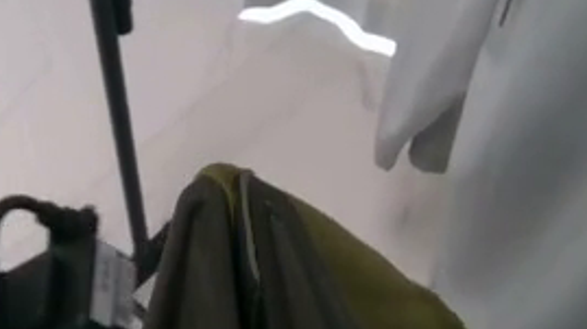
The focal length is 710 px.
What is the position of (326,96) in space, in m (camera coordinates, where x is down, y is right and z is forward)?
(-0.127, 0.053, 1.390)

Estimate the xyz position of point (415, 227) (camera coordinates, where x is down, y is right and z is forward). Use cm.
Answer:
(10.3, 18.9, 119.5)

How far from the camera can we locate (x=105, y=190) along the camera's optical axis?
3.946 ft

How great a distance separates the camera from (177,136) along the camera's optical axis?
1299 mm

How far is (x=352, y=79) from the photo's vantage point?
142.7 centimetres

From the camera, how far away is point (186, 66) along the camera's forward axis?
4.686ft

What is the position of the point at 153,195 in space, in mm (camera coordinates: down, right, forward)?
(51, -243, 1202)

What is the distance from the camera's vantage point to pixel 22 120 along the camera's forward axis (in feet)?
4.274

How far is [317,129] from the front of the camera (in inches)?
52.48

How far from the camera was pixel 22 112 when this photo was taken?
1.317m

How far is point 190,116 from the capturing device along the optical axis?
133.6 cm

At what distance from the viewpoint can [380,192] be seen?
48.82 inches
